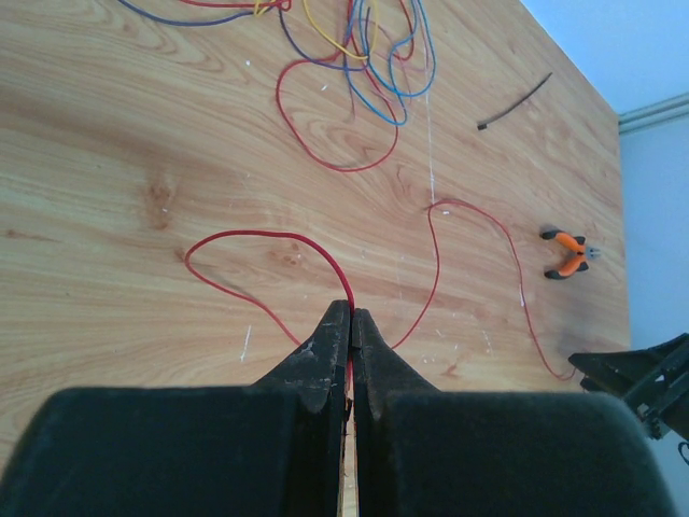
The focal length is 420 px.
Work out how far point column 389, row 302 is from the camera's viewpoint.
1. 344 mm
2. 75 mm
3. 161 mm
1
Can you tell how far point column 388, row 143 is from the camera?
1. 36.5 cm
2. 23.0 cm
1
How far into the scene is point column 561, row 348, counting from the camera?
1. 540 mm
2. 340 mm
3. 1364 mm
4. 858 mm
1
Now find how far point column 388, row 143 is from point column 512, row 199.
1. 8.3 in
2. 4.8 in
1
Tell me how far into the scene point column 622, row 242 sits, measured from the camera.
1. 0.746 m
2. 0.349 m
1
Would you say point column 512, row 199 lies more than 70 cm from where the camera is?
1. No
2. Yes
1
